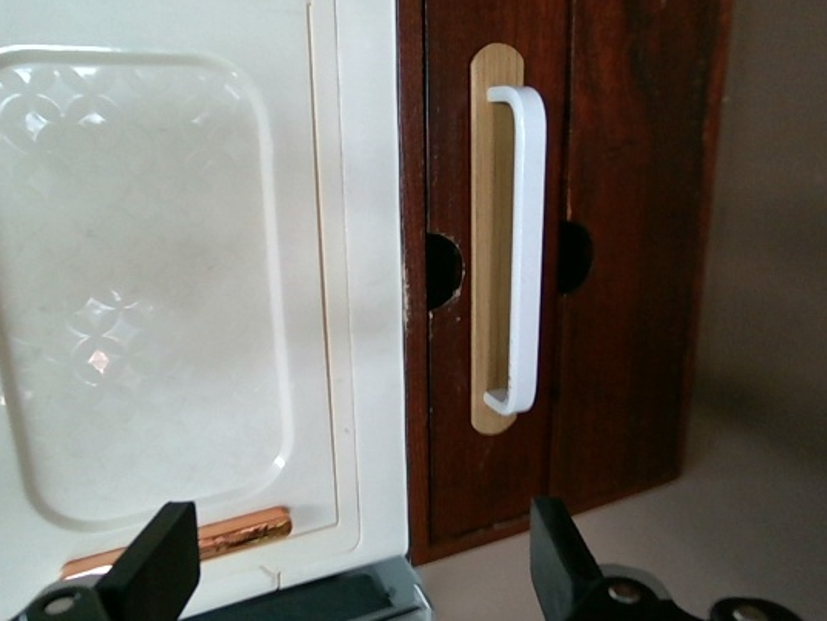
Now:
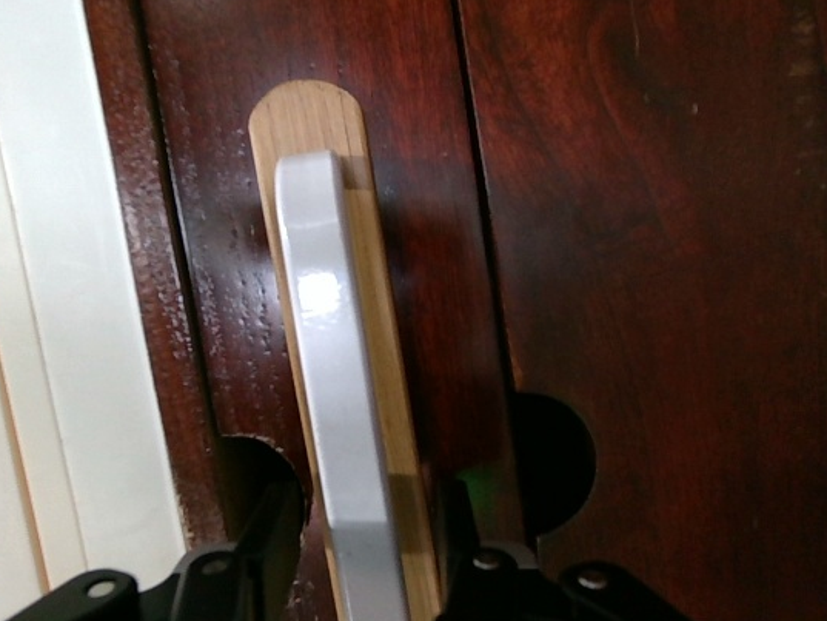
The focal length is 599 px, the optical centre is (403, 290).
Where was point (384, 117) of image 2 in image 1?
[533, 71]
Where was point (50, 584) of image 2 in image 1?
[326, 313]
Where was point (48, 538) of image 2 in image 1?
[326, 287]
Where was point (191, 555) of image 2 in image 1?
on the gripper
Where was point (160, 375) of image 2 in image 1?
[407, 195]
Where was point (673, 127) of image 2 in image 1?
[648, 99]
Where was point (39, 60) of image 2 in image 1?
[366, 1]
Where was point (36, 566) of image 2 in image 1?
[317, 304]
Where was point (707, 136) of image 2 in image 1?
[659, 106]
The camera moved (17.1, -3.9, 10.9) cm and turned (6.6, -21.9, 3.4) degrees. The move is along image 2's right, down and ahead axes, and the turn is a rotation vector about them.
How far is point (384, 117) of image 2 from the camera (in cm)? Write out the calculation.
Same point in image 1: (533, 71)
Lens distortion: small
Without the rotation = (533, 71) rotated by (-6.6, 21.9, -3.4) degrees = (784, 102)
Parallax in x = 784 - 384 = 400 px
Pixels from centre = 784 - 403 = 381 px
Depth = (focal length × move right - pixels from centre × move ahead) / parallax = (599 × 17.1 - 381 × 10.9) / 400 = (10242.9 - 4152.9) / 400 = 6090 / 400 = 15.2 cm
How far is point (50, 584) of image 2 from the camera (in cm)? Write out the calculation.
Same point in image 1: (326, 313)
Lens distortion: small
Without the rotation = (326, 313) rotated by (-6.6, 21.9, -3.4) degrees = (563, 383)
Parallax in x = 563 - 50 = 513 px
Pixels from centre = 563 - 403 = 160 px
Depth = (focal length × move right - pixels from centre × move ahead) / parallax = (599 × 17.1 - 160 × 10.9) / 513 = (10242.9 - 1744) / 513 = 8498.9 / 513 = 16.6 cm
